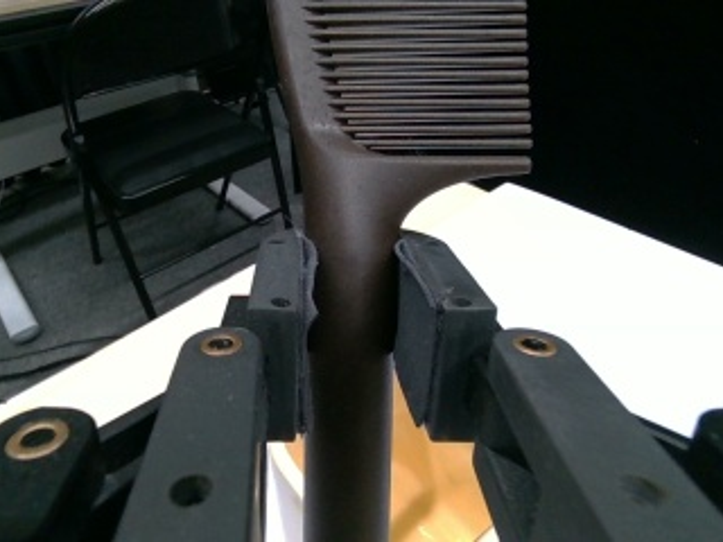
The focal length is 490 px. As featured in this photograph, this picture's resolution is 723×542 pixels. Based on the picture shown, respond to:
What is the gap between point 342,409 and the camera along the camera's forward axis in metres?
0.10

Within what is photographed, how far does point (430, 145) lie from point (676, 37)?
1036 mm

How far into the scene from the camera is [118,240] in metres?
1.00

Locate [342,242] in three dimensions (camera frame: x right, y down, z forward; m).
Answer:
(-0.004, -0.006, 0.101)

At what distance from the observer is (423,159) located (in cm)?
10.3

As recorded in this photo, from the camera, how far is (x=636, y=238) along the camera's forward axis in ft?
1.52

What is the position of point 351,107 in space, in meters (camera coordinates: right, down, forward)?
(-0.002, -0.035, 0.104)

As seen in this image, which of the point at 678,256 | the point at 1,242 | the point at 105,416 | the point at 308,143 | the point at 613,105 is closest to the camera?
the point at 308,143

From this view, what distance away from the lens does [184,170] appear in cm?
99.7

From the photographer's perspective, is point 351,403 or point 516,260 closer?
point 351,403

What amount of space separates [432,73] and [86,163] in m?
1.04

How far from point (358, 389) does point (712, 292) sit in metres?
0.41

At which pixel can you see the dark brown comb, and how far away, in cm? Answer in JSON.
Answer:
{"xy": [369, 170], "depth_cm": 10.0}

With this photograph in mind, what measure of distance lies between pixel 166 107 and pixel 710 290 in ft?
3.90

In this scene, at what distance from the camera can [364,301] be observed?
0.10 metres

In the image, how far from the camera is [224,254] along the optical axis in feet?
4.63

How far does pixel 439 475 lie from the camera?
0.27 m

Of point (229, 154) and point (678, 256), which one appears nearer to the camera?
point (678, 256)
